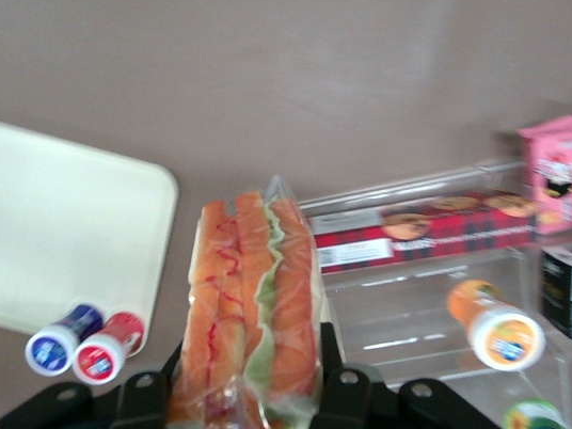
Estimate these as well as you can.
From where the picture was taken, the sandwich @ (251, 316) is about 5.3 inches away.
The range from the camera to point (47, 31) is 19.2 inches.
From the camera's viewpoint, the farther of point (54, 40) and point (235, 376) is point (54, 40).
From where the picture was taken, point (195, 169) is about 20.2 inches away.
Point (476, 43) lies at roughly 18.3 inches from the camera.
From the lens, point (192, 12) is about 18.7 inches away.
